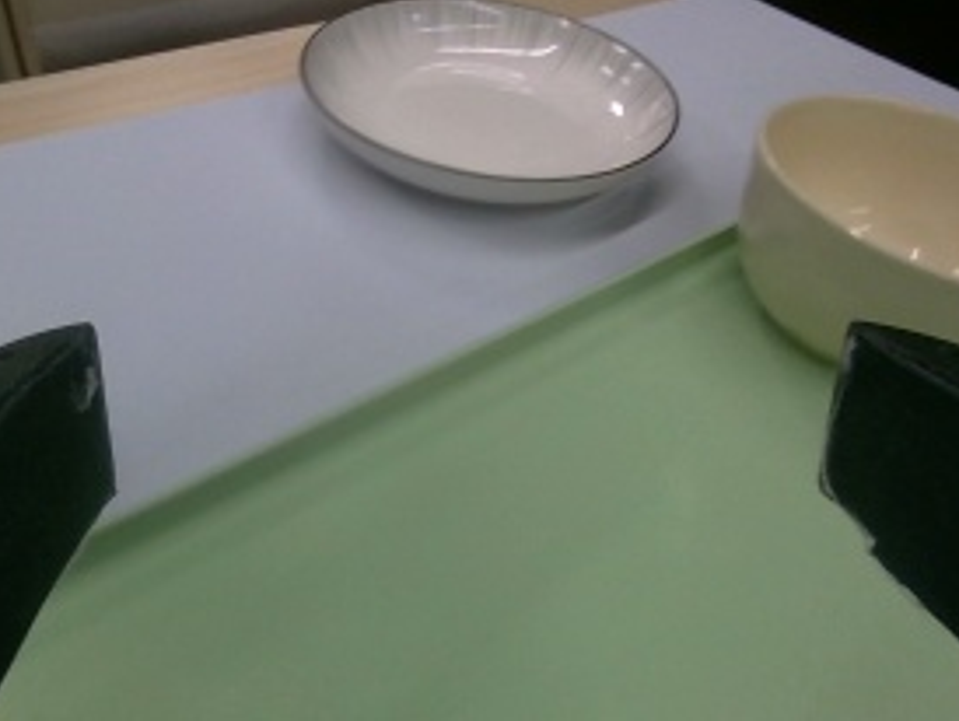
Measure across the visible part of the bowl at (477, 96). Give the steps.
True span ≈ 17.2 cm
Edge pixels: (304, 71), (673, 132)
Span in the image = √((673 − 304)² + (132 − 71)²) = 374 px
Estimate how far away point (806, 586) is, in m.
0.207
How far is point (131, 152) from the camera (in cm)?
33.8
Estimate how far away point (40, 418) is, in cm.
7.4
